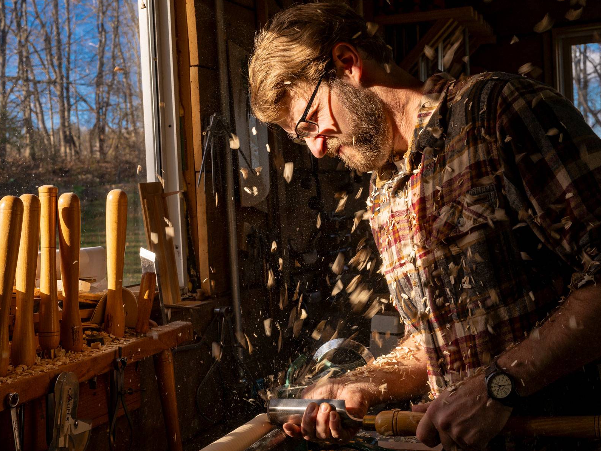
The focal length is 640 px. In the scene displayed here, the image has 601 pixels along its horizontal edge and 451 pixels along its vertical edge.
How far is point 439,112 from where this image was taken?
4.10 feet

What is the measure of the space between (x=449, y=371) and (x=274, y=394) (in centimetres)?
37

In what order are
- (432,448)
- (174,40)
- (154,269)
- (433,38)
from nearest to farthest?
(432,448)
(154,269)
(174,40)
(433,38)

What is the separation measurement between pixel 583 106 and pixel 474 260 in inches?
175

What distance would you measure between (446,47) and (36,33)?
303cm

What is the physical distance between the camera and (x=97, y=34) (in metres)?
2.34

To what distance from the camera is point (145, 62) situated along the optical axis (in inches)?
100

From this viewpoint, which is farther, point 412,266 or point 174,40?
point 174,40

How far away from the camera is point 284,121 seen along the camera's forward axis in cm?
165

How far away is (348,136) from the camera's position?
151 centimetres

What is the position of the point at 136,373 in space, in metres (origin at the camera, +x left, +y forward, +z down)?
(0.48, 1.89, 0.43)

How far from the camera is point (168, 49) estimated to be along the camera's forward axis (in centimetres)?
259

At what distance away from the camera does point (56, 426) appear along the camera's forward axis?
1.35 meters

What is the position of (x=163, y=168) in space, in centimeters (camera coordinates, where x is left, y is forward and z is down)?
(56, 262, -23)

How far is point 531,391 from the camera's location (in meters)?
1.06

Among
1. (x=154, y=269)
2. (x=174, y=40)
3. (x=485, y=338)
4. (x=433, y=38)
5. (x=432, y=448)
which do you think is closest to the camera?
(x=485, y=338)

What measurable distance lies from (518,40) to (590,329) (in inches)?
173

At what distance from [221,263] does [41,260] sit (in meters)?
1.31

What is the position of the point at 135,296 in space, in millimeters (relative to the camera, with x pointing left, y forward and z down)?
(480, 1879, 205)

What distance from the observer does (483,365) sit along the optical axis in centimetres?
120

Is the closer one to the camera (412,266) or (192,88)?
(412,266)

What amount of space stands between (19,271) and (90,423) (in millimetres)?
378

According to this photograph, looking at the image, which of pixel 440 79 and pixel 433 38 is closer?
pixel 440 79
